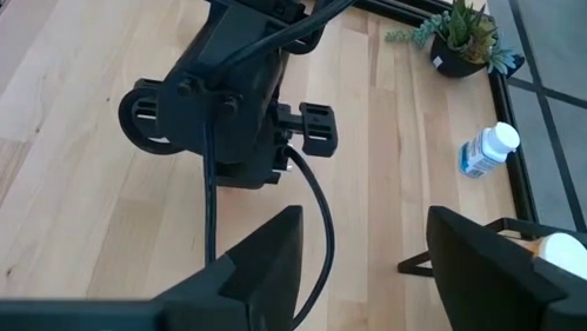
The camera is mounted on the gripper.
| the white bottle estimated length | 3.6 inches. |
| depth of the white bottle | 20.6 inches. |
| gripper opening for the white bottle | 1.9 inches. |
